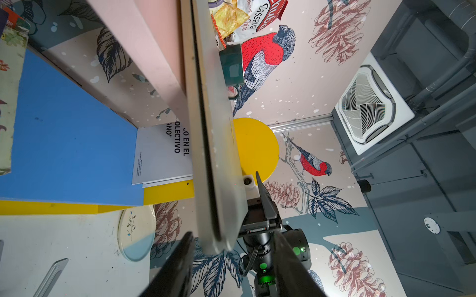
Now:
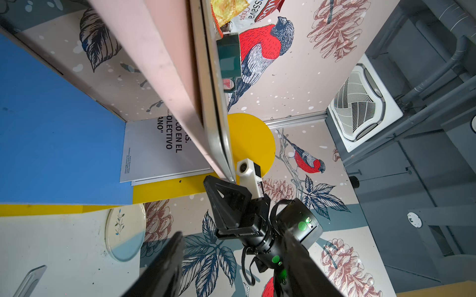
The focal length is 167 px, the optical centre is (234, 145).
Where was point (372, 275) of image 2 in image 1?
[383, 280]
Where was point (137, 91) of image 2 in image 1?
[147, 99]
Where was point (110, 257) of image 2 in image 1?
[122, 257]
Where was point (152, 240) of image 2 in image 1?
[161, 242]
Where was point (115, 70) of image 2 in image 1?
[127, 80]
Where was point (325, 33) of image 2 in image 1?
[326, 38]
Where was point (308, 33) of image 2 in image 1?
[309, 39]
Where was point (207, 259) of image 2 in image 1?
[214, 262]
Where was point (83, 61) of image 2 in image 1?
[99, 73]
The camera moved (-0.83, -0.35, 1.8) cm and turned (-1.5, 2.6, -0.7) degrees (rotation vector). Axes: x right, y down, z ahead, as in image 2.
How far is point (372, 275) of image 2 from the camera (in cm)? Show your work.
In image 1: (383, 280)
Lens distortion: small, but non-square pixels can throw off triangulation
Estimated depth ≈ 63.8 cm
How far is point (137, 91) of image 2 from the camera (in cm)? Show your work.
In image 1: (147, 99)
Lens distortion: small
Corrected for the turn = (147, 99) rotated by (1.5, -2.6, 0.7) degrees = (137, 92)
Parallax in y = 92 - 91 = 1 px, too small to triangulate
Estimated depth ≈ 62.3 cm
